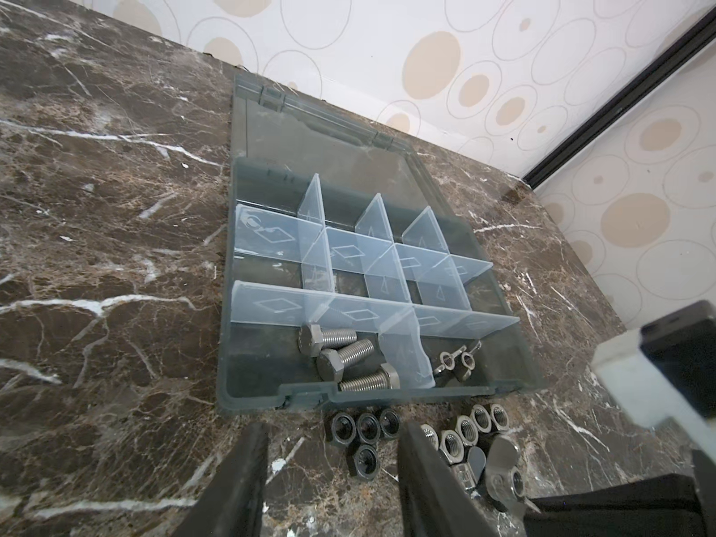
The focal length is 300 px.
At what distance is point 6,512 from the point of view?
5.12 inches

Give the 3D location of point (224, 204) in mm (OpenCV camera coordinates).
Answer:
(-132, -59, 287)

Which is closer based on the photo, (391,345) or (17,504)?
(17,504)

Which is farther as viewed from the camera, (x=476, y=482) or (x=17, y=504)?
(x=476, y=482)

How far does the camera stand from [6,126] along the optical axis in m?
0.218

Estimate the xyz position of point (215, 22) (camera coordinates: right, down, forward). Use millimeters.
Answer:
(-205, -329, 413)

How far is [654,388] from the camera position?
13.4cm

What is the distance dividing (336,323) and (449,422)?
13.9cm

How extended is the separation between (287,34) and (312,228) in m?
0.367

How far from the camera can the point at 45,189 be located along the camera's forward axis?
211mm

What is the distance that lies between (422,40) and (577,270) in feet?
1.628

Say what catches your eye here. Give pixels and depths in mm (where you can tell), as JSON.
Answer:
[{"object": "dark nuts", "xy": [367, 428], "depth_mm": 243}, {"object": "organizer box", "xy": [260, 399]}]

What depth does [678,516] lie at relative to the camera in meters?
0.145

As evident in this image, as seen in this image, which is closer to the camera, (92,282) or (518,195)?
(92,282)

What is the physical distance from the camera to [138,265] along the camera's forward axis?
0.218 metres

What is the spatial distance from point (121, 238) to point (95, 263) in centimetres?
2.7

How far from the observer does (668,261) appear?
2.034 feet

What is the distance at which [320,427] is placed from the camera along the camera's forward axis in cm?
22.7
